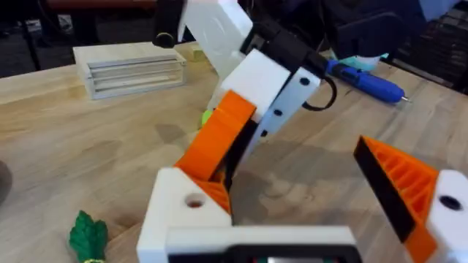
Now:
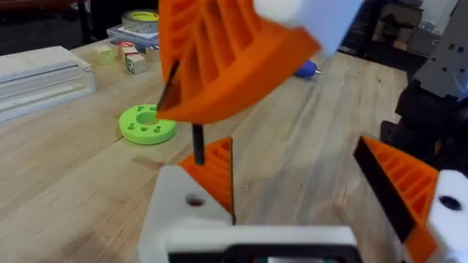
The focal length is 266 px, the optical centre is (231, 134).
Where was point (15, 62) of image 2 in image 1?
[130, 50]
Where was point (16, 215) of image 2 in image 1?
[113, 173]
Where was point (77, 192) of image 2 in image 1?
[160, 165]
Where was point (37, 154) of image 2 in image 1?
[134, 128]
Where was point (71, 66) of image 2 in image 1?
[171, 59]
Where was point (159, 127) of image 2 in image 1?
hidden
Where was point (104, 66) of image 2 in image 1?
[195, 63]
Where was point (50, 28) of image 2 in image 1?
[149, 27]
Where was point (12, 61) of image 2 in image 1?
[128, 49]
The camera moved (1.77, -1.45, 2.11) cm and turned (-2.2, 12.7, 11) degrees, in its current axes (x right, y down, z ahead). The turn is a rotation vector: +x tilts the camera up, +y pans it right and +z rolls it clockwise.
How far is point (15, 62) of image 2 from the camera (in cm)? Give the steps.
In image 1: (130, 50)
Lens distortion: small
Without the rotation = (130, 50) rotated by (2.2, -12.7, -11) degrees = (35, 57)
Shift in x = 35 - 15 = 20 px
Pixels from centre = 35 - 231 = -196 px
Depth = (focal length × move right - pixels from centre × move ahead) / shift = (266 × 1.77 - (-196) × 2.11) / 20 = (470.82 - (-413.56)) / 20 = 884.38 / 20 = 44.2 cm
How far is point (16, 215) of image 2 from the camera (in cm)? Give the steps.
In image 1: (113, 173)
Lens distortion: small
Without the rotation = (113, 173) rotated by (2.2, -12.7, -11) degrees = (45, 198)
Shift in x = 45 - 16 = 29 px
Pixels from centre = 45 - 231 = -186 px
Depth = (focal length × move right - pixels from centre × move ahead) / shift = (266 × 1.77 - (-186) × 2.11) / 29 = (470.82 - (-392.46)) / 29 = 863.28 / 29 = 29.8 cm
